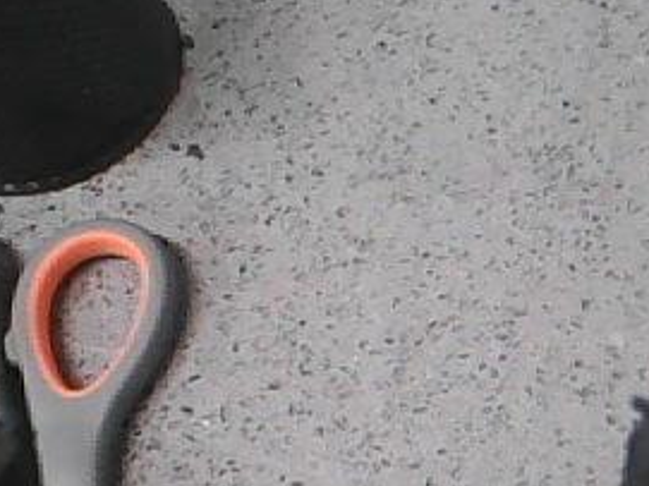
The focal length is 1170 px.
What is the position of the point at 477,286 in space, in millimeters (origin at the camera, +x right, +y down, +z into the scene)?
(37, 10, 286)

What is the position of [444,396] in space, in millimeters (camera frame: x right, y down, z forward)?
(28, 35, 273)

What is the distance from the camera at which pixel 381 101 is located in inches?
12.50

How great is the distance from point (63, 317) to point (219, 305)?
4.0 centimetres

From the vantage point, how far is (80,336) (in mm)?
296

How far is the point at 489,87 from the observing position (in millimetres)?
315

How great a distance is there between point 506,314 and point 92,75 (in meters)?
0.119

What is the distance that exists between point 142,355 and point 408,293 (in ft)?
0.215

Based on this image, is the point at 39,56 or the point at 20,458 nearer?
the point at 20,458

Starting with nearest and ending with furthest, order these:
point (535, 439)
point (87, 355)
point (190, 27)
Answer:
point (535, 439)
point (87, 355)
point (190, 27)

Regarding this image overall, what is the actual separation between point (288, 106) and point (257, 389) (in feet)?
0.271

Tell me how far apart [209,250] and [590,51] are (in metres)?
0.116

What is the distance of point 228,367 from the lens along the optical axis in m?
0.285

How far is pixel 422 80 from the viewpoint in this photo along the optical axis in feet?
1.047

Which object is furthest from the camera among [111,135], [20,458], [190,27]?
[190,27]

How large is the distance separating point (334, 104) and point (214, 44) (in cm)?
4.3

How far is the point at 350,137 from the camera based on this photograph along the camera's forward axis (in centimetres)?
31.3

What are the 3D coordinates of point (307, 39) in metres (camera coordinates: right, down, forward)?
(-0.005, -0.058, 0.332)

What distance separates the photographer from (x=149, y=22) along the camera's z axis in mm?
308

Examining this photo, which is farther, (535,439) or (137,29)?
(137,29)

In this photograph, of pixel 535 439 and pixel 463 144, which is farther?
pixel 463 144

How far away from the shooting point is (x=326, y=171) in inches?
12.15

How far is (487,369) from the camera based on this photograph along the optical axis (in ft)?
0.902
